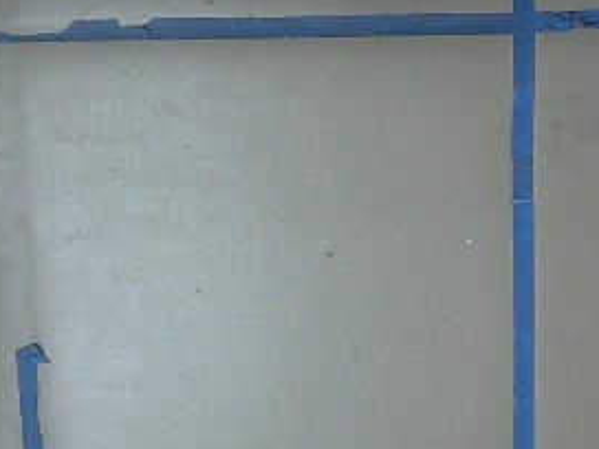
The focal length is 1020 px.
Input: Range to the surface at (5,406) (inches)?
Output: 21.5 inches
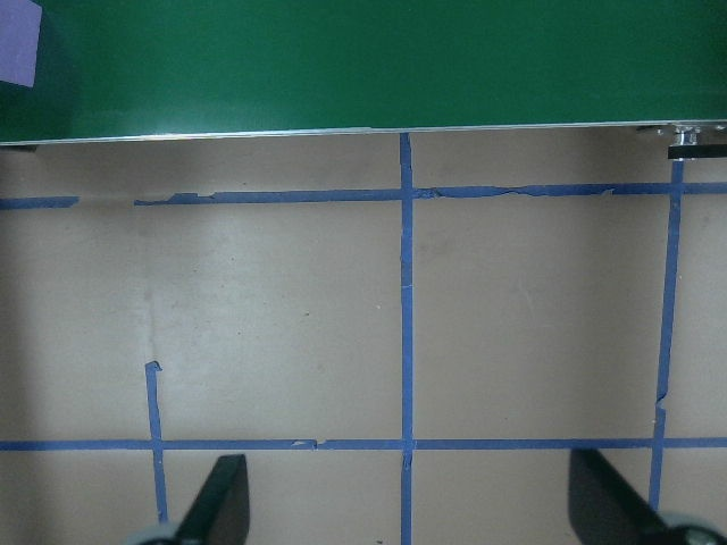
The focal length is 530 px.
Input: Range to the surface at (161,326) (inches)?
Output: 19.8 inches
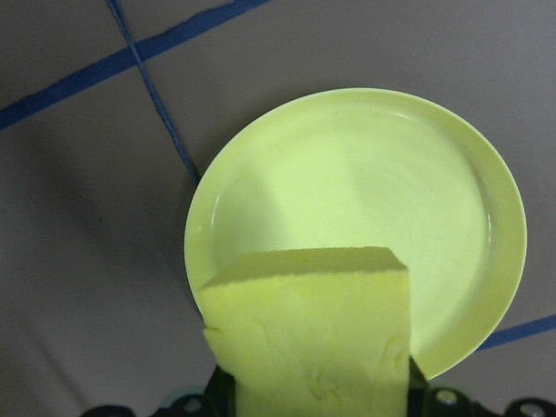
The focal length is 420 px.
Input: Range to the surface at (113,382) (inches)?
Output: 11.9 inches
